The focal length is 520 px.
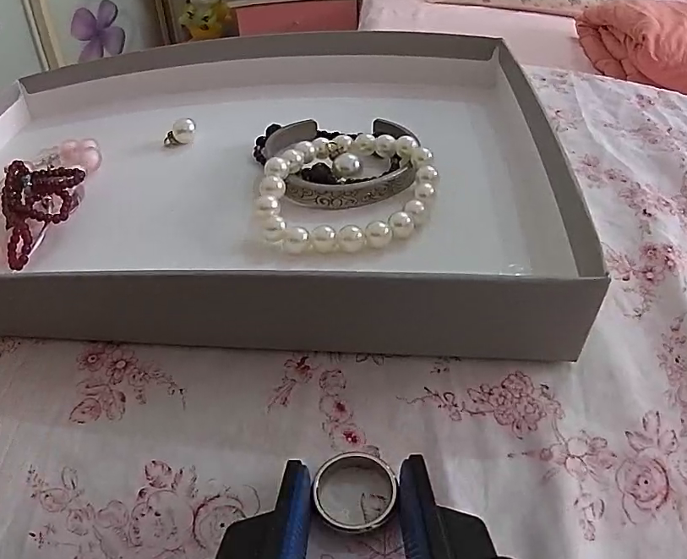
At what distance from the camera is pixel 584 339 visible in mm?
138

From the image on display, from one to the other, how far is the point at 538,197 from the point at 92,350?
0.172 metres

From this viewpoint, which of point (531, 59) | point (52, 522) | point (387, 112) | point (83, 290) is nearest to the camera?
point (52, 522)

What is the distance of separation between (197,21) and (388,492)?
213.8 centimetres

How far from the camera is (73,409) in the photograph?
144 millimetres

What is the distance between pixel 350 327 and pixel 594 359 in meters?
0.077

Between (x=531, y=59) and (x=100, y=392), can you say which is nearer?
(x=100, y=392)

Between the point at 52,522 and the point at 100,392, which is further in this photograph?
the point at 100,392

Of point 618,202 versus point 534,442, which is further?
point 618,202

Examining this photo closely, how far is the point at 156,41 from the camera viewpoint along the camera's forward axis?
1.991m

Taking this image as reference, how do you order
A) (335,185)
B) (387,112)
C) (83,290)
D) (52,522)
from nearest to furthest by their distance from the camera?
(52,522)
(83,290)
(335,185)
(387,112)

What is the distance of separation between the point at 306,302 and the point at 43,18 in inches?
63.59

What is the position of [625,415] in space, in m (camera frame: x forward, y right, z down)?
(0.132, 0.082, 0.038)

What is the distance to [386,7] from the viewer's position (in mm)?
1457

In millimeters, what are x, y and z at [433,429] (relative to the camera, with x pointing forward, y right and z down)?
(135, 24, 40)

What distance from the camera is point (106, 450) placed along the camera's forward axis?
13.4 centimetres

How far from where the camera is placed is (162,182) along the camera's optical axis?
9.09 inches

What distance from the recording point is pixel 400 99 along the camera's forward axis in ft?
0.909

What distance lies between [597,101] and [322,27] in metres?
1.659

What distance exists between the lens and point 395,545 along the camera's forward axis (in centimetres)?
11.2

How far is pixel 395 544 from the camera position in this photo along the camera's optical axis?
0.112 meters

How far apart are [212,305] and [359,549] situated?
0.075 m

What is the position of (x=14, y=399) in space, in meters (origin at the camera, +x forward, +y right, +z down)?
(0.148, -0.112, 0.037)
